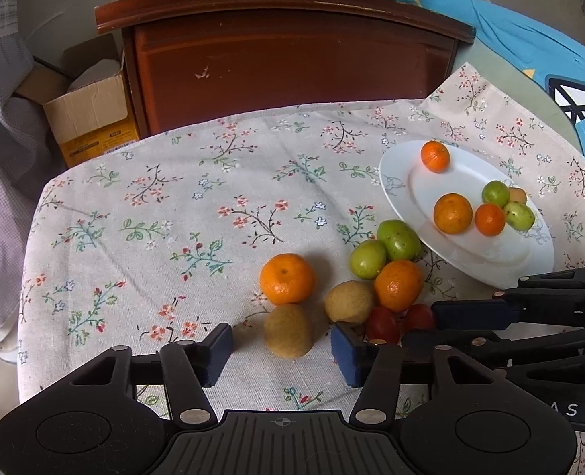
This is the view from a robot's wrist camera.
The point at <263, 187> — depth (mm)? roughly 252 mm
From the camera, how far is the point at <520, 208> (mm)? roughly 230 mm
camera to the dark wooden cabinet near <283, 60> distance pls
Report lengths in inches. roughly 11.3 in
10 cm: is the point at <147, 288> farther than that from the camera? yep
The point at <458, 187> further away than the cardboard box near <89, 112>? nope
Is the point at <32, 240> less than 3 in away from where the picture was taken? nope
